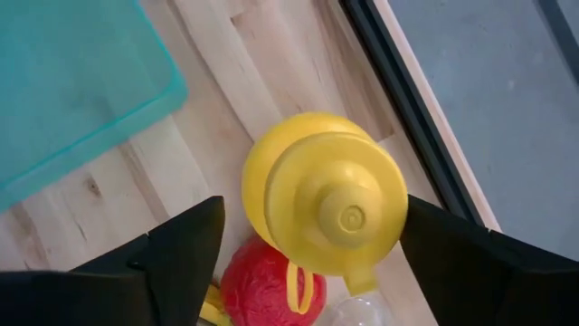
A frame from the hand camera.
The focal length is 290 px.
Prompt: Suppose the photo is turned upside down. Does the yellow bottle at 324,186 end up nearer the top than the red fruit at 254,275?
Response: No.

Prompt: If pixel size alone were used to judge real size, would that method overestimate or underestimate the red fruit at 254,275 relative to the yellow bottle at 324,186?
Response: Underestimate.

Prompt: When painting this scene from back to front, would the red fruit at 254,275 be painted after the yellow bottle at 324,186?
Response: No.

Prompt: If you swept your eyes down from the top edge of the picture, which of the red fruit at 254,275 or the yellow bottle at 324,186 would you come to first?
Response: The yellow bottle.

